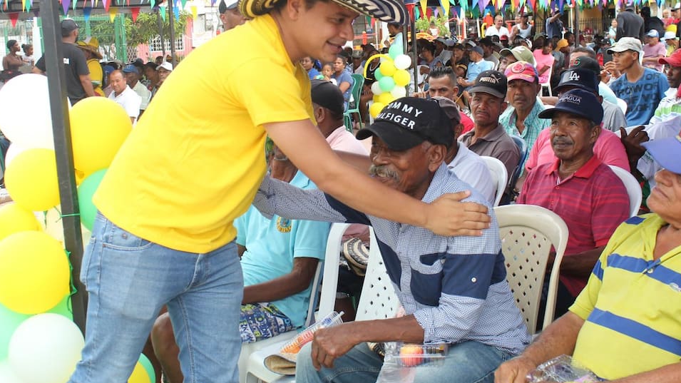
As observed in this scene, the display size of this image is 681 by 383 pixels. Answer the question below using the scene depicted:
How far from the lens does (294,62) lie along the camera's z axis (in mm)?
2175

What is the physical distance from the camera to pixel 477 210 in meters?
2.10

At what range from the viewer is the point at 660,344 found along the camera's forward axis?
2.03m

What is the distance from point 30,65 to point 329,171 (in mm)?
14622

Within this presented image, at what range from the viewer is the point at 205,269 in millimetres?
2284

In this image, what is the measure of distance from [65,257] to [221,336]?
0.70 meters

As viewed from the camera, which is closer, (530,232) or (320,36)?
(320,36)

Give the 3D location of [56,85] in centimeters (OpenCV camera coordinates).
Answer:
(-97, -36, 260)

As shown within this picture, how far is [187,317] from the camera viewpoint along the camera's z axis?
2.39 metres

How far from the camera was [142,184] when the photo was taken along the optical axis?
2150 millimetres

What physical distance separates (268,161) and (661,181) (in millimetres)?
1809

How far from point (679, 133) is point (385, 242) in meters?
0.93

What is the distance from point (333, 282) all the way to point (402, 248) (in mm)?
712

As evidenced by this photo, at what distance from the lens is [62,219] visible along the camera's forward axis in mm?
2691

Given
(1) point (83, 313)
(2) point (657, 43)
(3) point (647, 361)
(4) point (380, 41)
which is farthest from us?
(4) point (380, 41)

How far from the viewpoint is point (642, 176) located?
13.7 ft

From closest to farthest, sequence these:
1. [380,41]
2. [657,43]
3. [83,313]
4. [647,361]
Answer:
[647,361], [83,313], [657,43], [380,41]

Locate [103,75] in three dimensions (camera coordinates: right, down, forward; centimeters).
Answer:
(-357, -175, 1152)

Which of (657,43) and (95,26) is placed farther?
(95,26)

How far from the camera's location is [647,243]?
2.19 m

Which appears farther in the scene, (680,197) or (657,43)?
(657,43)

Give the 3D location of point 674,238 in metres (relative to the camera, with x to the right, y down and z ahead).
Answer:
(0.93, 0.13, 2.17)

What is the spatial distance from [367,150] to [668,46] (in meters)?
14.1
